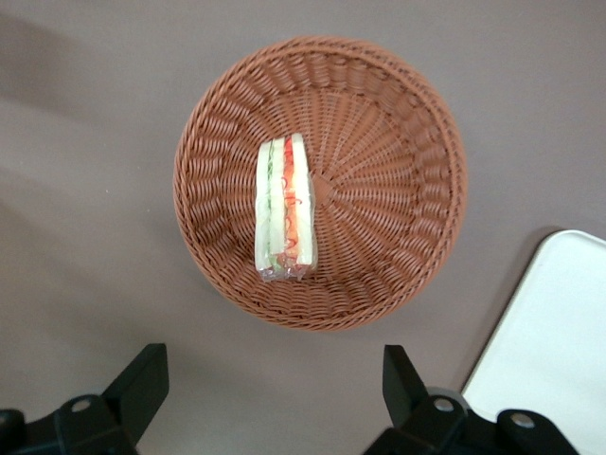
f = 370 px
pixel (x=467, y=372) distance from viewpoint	45 cm
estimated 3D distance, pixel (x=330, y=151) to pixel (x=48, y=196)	34 cm
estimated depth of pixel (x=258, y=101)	39 cm
